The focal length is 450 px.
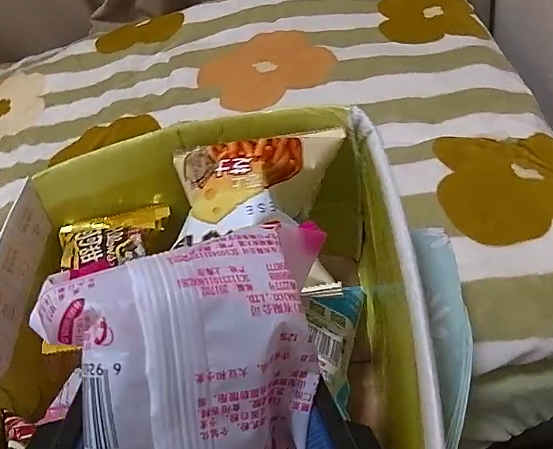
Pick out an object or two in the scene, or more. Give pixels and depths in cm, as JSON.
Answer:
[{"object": "pink-and-white packet", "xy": [199, 358], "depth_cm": 8.3}]

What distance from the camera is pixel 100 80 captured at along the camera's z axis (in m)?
1.024

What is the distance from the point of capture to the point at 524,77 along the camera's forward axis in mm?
1003

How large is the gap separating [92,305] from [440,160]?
0.600m

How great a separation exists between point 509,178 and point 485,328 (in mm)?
221

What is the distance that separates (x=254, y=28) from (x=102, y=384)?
3.437 feet

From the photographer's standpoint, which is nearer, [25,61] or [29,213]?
[29,213]

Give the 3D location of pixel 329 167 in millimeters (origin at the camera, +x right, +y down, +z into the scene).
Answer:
(35, -37, 286)

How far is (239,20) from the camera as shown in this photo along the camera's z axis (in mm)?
1032

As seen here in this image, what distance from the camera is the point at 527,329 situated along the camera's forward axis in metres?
0.432

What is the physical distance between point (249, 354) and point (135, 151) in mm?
254

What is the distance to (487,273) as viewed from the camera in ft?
1.533

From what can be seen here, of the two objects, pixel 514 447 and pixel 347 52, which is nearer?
pixel 514 447

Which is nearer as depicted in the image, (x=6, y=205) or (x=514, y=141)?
(x=514, y=141)

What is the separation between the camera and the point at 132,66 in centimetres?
102.9

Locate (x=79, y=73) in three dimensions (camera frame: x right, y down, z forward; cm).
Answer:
(-50.6, -41.7, 106.1)

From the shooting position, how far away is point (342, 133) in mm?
282

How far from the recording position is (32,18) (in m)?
1.283
